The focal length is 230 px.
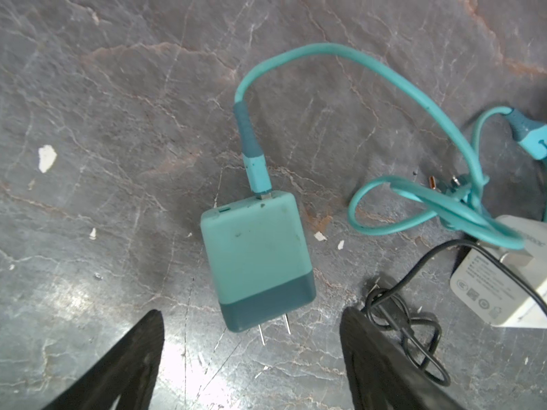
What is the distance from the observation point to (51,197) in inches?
3.43

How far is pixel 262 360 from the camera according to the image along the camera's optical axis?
0.13 metres

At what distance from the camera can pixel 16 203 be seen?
0.274 ft

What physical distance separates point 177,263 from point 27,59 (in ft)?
0.32

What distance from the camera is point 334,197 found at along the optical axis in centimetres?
12.9

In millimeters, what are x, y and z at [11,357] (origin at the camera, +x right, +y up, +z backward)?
(-111, -60, -90)

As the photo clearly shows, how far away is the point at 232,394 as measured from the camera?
124mm

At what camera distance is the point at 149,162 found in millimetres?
97

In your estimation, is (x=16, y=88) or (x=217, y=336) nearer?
(x=16, y=88)

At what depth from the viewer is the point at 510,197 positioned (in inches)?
6.76

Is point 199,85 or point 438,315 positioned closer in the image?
point 199,85

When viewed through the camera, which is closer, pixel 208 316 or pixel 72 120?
pixel 72 120

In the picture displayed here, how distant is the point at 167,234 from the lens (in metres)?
0.10

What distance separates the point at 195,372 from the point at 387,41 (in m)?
0.19

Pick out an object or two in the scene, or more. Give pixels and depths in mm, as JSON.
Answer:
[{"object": "teal charger", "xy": [257, 262], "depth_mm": 92}]

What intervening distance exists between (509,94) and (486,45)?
0.115 feet

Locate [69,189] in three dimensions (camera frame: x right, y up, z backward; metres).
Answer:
(-0.086, 0.006, -0.089)

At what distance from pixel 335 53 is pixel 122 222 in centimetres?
12.9
